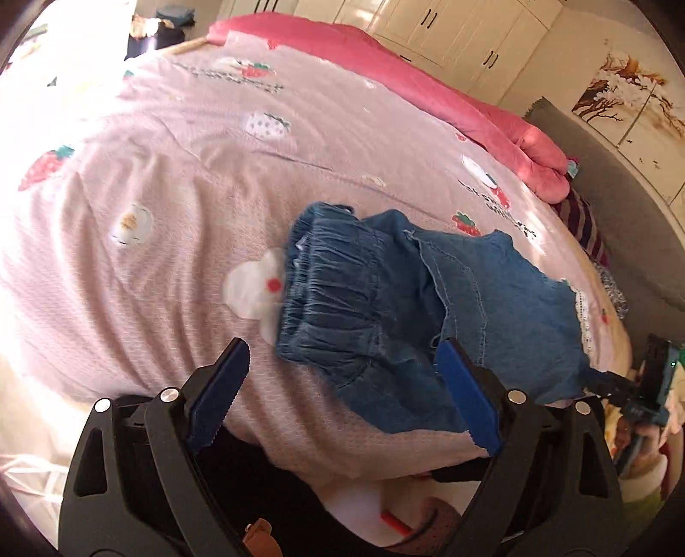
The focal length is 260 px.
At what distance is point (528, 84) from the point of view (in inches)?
72.70

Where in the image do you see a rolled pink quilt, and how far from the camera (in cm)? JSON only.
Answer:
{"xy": [427, 90], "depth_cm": 62.4}

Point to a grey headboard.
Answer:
[620,214]

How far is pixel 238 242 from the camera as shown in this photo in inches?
6.83

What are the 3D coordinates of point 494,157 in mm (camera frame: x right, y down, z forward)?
(528, -401, 738)

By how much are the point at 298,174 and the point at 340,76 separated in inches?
19.30

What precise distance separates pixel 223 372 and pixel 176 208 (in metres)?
0.142

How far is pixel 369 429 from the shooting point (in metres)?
0.156

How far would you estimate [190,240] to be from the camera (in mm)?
159

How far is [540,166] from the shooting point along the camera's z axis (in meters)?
0.931

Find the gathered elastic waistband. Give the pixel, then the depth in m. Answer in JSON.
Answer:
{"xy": [330, 295], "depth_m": 0.133}

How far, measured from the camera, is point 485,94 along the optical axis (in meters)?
2.103

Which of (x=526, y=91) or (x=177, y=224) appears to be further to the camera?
(x=526, y=91)

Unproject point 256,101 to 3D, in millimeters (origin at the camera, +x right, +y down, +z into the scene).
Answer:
(-125, -250, 311)

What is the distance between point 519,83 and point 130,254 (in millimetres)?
3502

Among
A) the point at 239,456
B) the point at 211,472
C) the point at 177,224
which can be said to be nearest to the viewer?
the point at 211,472

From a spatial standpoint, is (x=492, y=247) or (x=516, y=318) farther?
(x=492, y=247)

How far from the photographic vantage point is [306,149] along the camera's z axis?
283mm

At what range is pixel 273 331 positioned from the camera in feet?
0.505

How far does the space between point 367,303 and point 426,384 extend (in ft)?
0.189
